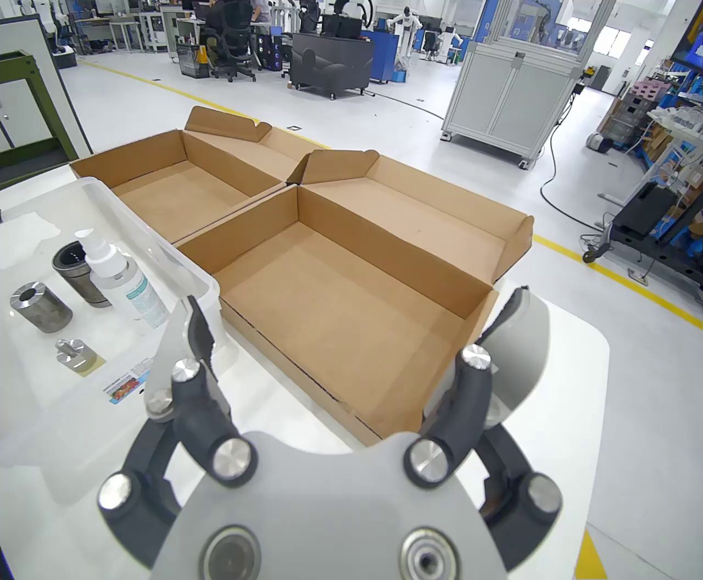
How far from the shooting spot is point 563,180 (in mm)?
2381

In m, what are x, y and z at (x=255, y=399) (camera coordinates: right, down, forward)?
(-0.087, 0.122, 0.263)

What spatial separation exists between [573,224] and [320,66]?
3219mm

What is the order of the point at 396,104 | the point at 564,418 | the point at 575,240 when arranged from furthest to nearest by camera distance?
the point at 396,104
the point at 575,240
the point at 564,418

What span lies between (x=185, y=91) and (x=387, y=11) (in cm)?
429.5

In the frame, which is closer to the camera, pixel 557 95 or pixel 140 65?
pixel 557 95

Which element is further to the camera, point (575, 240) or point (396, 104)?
point (396, 104)

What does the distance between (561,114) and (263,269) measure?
2.892 meters

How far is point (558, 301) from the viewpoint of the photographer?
1.267 meters

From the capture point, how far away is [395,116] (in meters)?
3.078

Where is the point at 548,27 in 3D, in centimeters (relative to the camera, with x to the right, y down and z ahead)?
(178.0, -213.7, 197.5)

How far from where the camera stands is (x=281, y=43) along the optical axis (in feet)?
13.038

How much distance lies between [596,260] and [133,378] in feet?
7.359

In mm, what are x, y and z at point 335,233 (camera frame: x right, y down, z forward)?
(-10, -71, 421)

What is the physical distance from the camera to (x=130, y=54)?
4.332 meters

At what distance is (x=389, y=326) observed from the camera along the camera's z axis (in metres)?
0.334

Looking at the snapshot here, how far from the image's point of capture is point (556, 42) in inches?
79.29

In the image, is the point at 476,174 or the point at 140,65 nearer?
the point at 476,174

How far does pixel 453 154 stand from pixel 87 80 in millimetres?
4494

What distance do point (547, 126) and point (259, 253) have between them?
2.842 metres

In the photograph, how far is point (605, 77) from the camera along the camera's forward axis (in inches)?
168.18

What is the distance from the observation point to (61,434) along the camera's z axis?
16.7cm

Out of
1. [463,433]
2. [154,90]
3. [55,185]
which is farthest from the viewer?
[154,90]
